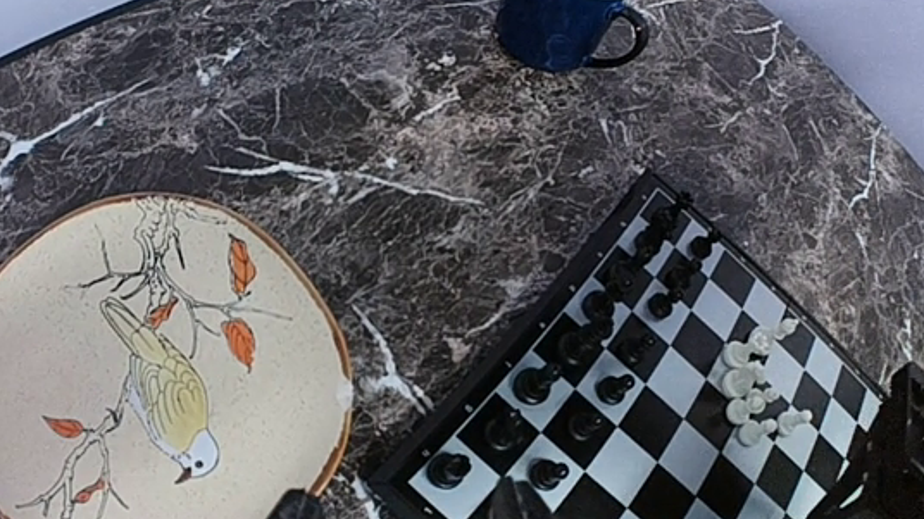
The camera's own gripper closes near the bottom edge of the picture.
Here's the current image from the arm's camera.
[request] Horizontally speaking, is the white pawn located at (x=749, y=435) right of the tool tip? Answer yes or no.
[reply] yes
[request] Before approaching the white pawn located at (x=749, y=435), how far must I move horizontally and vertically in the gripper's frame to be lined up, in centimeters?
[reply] 20.5 centimeters to the right / 15.8 centimeters down
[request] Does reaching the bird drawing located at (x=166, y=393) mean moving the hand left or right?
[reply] left
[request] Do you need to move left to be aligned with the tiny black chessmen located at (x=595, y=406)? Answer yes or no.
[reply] no
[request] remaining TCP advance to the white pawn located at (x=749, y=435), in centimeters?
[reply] about 14.4 centimeters
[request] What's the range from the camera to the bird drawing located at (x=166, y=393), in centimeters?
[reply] about 26.3 centimeters
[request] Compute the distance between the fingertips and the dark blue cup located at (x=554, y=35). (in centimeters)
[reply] about 38.1 centimeters
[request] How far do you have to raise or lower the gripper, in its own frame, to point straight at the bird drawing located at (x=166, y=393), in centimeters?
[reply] 10.7 centimeters down
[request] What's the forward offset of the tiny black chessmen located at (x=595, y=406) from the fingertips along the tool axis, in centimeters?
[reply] about 15.7 centimeters
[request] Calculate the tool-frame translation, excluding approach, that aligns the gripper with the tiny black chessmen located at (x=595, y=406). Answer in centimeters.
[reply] 10.2 centimeters to the right / 13.1 centimeters down
